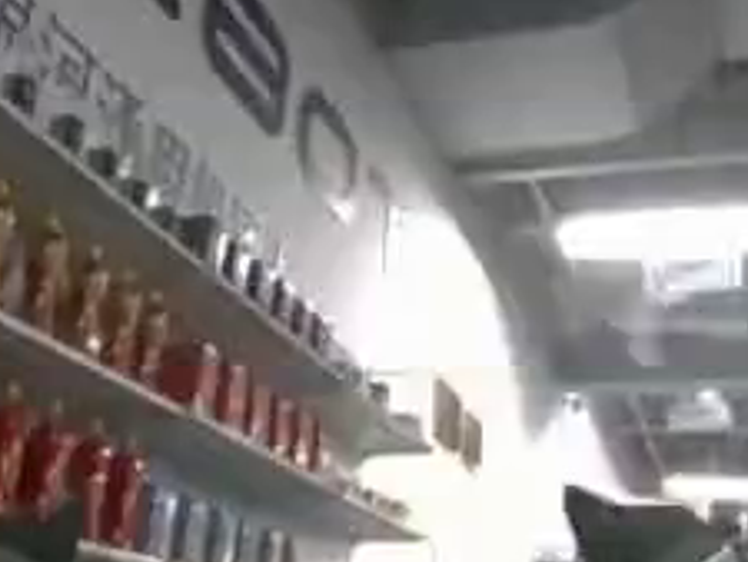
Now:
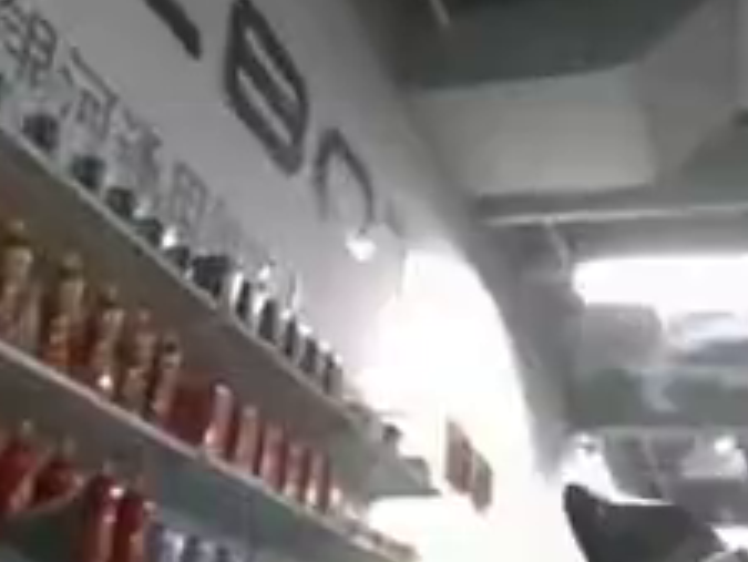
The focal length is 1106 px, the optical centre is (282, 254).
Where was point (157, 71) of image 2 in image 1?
[135, 31]
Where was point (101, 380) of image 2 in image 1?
[88, 342]
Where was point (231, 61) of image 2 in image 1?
[209, 19]
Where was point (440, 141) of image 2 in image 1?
[421, 98]
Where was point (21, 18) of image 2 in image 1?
out of view
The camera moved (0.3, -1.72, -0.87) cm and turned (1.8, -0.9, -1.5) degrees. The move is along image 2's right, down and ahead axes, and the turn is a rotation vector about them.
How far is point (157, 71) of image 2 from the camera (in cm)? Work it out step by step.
Match in image 1: (135, 31)
Lens distortion: small
With the camera's turn undone = (135, 31) rotated by (-1.8, 0.9, 1.5) degrees = (159, 64)
Parallax in y = 64 - 71 = -7 px, too small to triangulate
Depth ≈ 296.2 cm
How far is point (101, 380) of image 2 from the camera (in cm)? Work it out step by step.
Match in image 1: (88, 342)
Lens distortion: small
With the camera's turn undone = (88, 342) rotated by (-1.8, 0.9, 1.5) degrees = (103, 372)
Parallax in y = 372 - 380 = -8 px, too small to triangulate
Depth ≈ 205.3 cm
